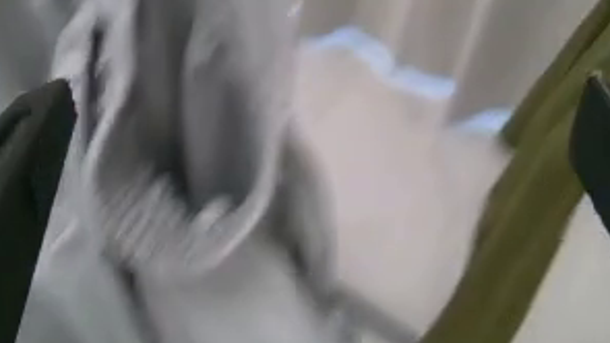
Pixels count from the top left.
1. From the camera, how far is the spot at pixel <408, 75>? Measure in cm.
158.4 centimeters
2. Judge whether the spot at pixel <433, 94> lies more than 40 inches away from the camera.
yep
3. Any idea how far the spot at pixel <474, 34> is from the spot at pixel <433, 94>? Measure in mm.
230 millimeters
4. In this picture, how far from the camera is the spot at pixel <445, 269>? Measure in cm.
130.8 centimeters
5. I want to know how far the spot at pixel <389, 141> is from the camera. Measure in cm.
149.3 centimeters
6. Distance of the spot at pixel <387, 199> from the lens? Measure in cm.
139.4 centimeters
